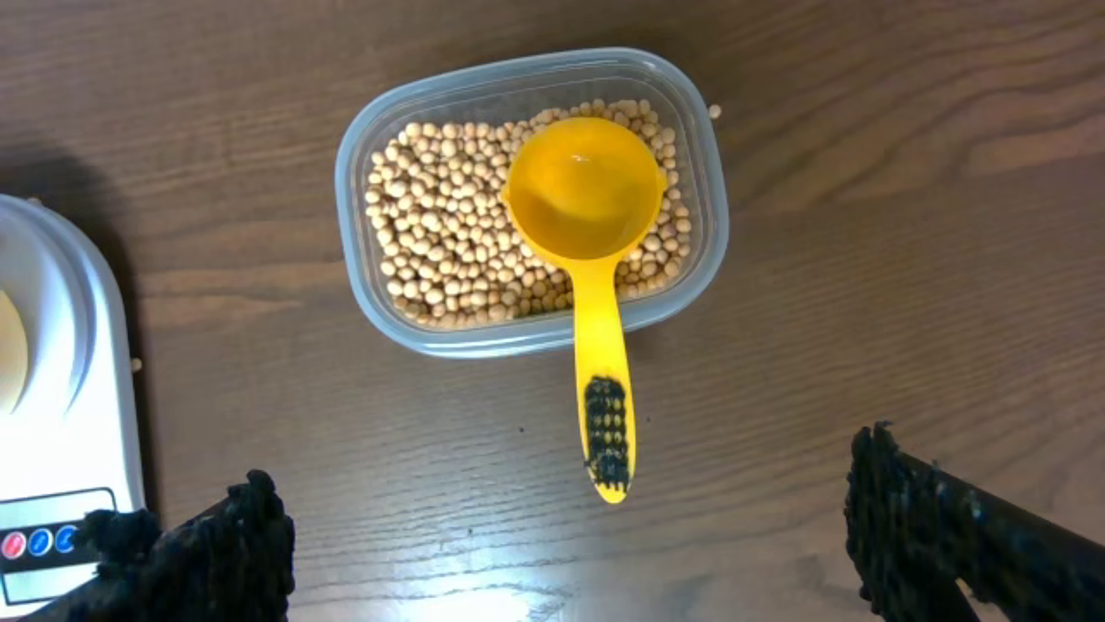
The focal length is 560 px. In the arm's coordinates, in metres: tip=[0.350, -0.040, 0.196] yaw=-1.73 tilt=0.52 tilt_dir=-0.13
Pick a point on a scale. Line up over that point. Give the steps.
Scale: at (71, 458)
Spot straight below the gripper: (552, 409)
Offset right in the image ≈ -0.246 m
Offset up in the image ≈ -0.026 m
Image right, in the arm's axes = (cos(yaw), sin(yaw)) = (cos(-1.73), sin(-1.73)) = (-0.159, -0.987)
Image up, in the arm's axes = (-sin(yaw), cos(yaw)) = (0.987, -0.159)
Move = offset right * image right + offset up * image up = -0.246 * (-0.159, -0.987) + (-0.026) * (0.987, -0.159) = (0.013, 0.247) m
Target = tip + move = (0.350, -0.040) + (0.013, 0.247) = (0.363, 0.207) m
Length of the move = sqrt(0.013^2 + 0.247^2) = 0.247 m
Already lined up (within 0.02 m)? 0.247 >= 0.02, so no
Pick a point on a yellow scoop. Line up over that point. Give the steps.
Yellow scoop: at (584, 182)
Spot straight below the gripper: (552, 409)
Offset right in the image ≈ 0.013 m
Offset up in the image ≈ 0.105 m
Image right, in the arm's axes = (cos(yaw), sin(yaw)) = (cos(-1.73), sin(-1.73)) = (-0.159, -0.987)
Image up, in the arm's axes = (-sin(yaw), cos(yaw)) = (0.987, -0.159)
Move = offset right * image right + offset up * image up = 0.013 * (-0.159, -0.987) + 0.105 * (0.987, -0.159) = (0.102, -0.030) m
Target = tip + move = (0.350, -0.040) + (0.102, -0.030) = (0.452, -0.070) m
Length of the move = sqrt(0.102^2 + (-0.030)^2) = 0.106 m
Already lined up (within 0.02 m)? 0.106 >= 0.02, so no
